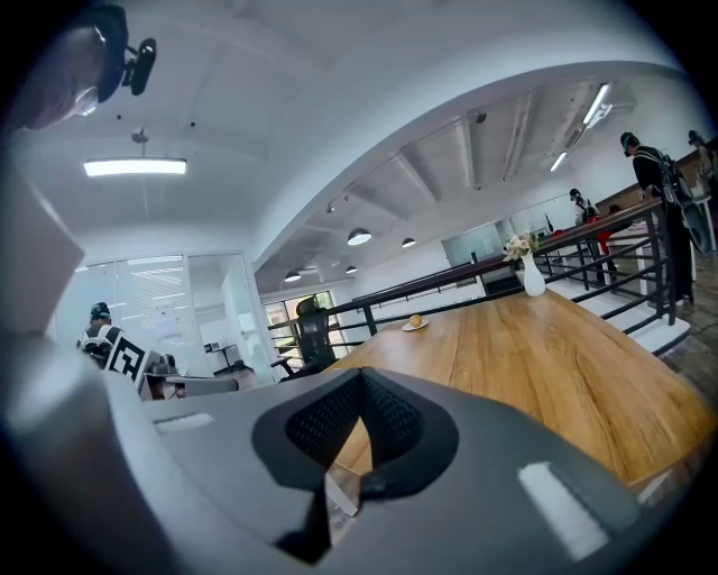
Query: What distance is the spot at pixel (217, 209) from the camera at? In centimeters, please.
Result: 240.9 cm
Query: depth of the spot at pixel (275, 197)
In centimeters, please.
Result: 219.2 cm
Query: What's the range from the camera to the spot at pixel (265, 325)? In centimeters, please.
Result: 261.8 cm
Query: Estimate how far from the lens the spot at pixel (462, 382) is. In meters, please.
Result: 0.344 m
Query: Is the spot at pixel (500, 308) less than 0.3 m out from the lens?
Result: No
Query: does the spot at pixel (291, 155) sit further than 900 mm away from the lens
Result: Yes
